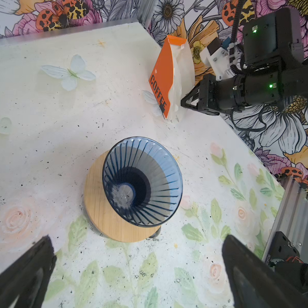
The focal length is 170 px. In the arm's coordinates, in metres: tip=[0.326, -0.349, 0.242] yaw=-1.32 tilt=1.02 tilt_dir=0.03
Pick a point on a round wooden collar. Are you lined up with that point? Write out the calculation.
Round wooden collar: pixel (101, 213)
Spot straight below the gripper: (90, 251)
Offset right in the image ≈ -0.003 m
Offset up in the image ≈ 0.037 m
Image right, in the arm's axes = (cos(yaw), sin(yaw)) = (cos(-1.32), sin(-1.32)) = (0.248, -0.969)
Image up, in the arm's axes = (-sin(yaw), cos(yaw)) = (0.969, 0.248)
Move = offset right × image right + offset up × image up = -0.003 × (0.248, -0.969) + 0.037 × (0.969, 0.248) = (0.035, 0.012) m
Target = tip + move = (0.326, -0.349) + (0.035, 0.012) = (0.361, -0.337) m
Length of the move = √(0.035² + 0.012²) = 0.037 m
Lined up (within 0.02 m)? 0.037 ≥ 0.02, so no
